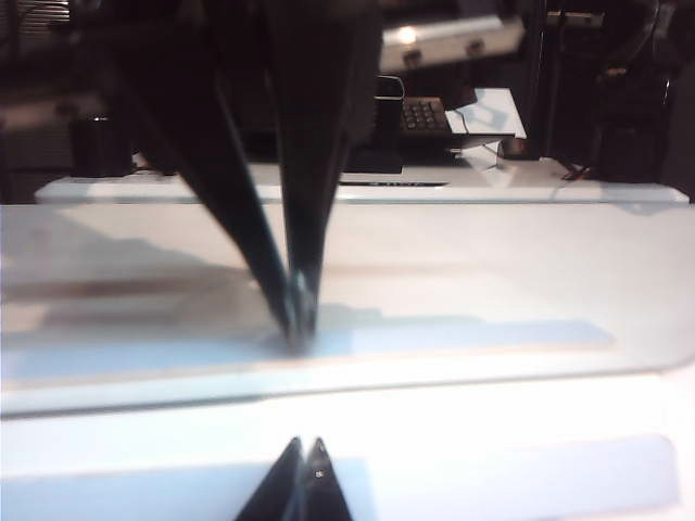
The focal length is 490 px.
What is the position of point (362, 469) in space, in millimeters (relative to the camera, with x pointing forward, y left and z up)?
(106, -1, -45)

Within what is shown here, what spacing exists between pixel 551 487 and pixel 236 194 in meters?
0.099

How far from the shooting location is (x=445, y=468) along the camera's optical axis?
11.0 centimetres

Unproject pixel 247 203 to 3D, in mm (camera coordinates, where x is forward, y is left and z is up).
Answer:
(116, 26, 14)

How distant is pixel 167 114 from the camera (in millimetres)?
104

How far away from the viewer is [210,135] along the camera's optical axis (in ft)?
0.353

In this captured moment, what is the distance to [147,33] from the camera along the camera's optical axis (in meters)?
0.098

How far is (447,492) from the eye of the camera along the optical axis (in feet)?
0.353

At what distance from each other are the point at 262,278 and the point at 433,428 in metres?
0.054

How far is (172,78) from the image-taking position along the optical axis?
0.334ft

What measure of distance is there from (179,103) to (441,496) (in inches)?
3.96

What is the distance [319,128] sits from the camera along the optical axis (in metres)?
0.106

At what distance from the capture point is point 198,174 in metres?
0.111

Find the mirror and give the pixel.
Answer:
(456, 271)
